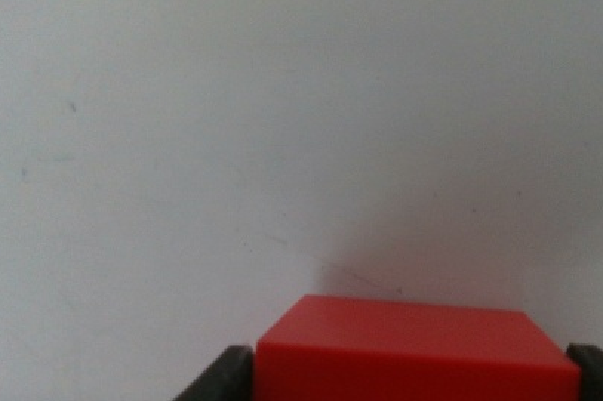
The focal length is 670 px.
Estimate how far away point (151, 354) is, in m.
0.161
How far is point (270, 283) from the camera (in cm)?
15.6
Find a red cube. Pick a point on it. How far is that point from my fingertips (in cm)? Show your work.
Where the fingertips would meet: pixel (406, 394), depth: about 11.9 cm
Red cube: pixel (414, 394), depth: about 10.9 cm
Forward = object depth - fingertip depth = 10.9 - 11.9 = -1.0 cm
Right of the fingertips: about 0.1 cm
Down from the fingertips: about -0.2 cm
Distance = sqrt(forward^2 + right^2 + down^2) = sqrt((-1.0)^2 + 0.1^2 + (-0.2)^2) = 1.0 cm
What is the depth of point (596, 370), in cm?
10.6
